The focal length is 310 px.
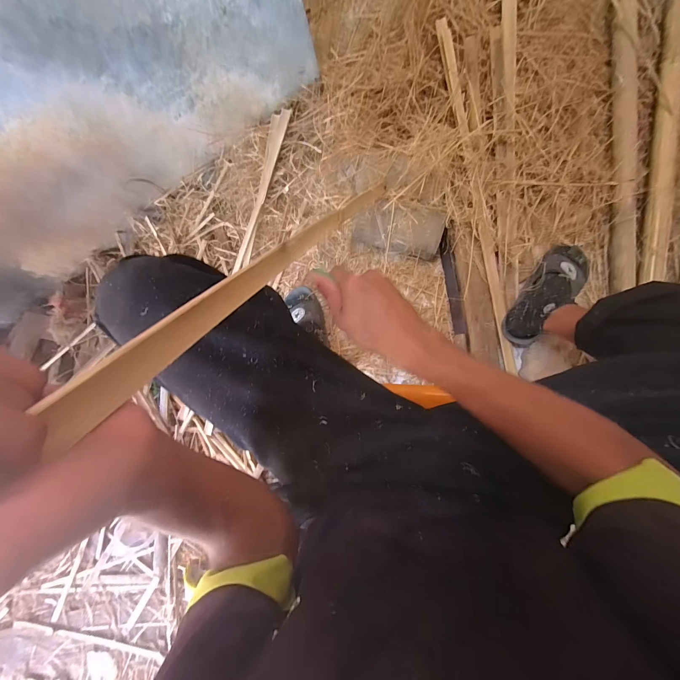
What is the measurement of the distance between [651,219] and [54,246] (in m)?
1.397

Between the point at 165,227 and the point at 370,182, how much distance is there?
0.559 meters

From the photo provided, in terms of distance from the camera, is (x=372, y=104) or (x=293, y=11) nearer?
(x=293, y=11)

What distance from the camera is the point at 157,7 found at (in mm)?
515

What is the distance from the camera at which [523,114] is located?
71.4cm

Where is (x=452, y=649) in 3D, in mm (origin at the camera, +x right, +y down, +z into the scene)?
(67, 183, 184)

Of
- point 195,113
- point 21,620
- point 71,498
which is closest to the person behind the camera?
point 71,498

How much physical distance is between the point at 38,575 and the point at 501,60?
5.730ft

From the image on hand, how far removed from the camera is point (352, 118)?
29.11 inches

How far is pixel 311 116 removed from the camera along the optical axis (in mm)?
778

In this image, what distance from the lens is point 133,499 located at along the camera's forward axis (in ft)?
0.505

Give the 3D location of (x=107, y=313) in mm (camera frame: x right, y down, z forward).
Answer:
(-196, -23, 263)

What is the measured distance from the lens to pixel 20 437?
0.380 ft

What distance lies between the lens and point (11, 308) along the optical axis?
0.884 m

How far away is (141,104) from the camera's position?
0.624 m

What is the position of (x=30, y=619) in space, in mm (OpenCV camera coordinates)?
(-865, 780, 870)

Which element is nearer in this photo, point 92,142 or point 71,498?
point 71,498

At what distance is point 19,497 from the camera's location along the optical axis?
114mm

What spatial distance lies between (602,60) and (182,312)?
1.055m

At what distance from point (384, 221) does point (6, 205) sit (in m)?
0.799

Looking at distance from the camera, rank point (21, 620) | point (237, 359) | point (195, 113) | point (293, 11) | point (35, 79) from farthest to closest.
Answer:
point (21, 620), point (195, 113), point (293, 11), point (35, 79), point (237, 359)

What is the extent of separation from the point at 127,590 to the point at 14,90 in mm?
1125

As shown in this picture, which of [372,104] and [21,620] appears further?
[21,620]
